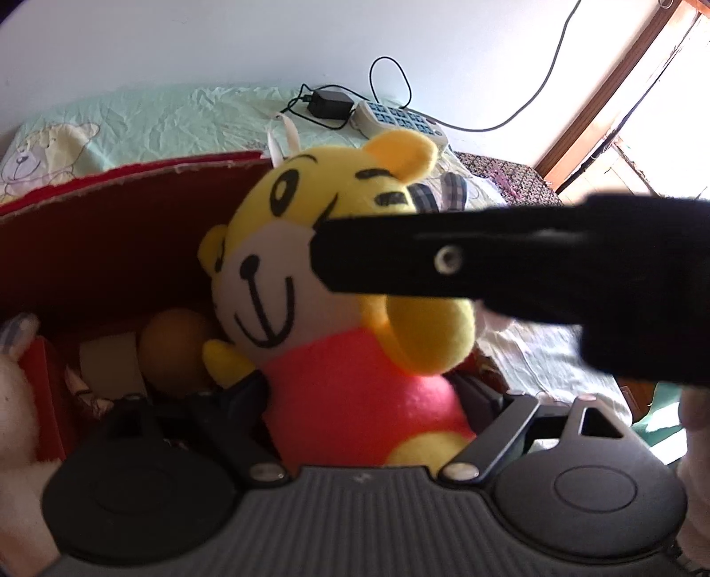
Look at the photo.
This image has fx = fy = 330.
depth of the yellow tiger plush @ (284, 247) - 0.125 meters.
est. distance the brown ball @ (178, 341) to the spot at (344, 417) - 0.108 meters.
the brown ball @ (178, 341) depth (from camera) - 0.159 meters.
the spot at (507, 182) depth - 0.960 meters.
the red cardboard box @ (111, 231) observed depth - 0.131 meters.
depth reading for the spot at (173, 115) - 0.348 meters.
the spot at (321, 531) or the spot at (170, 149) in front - The spot at (321, 531).
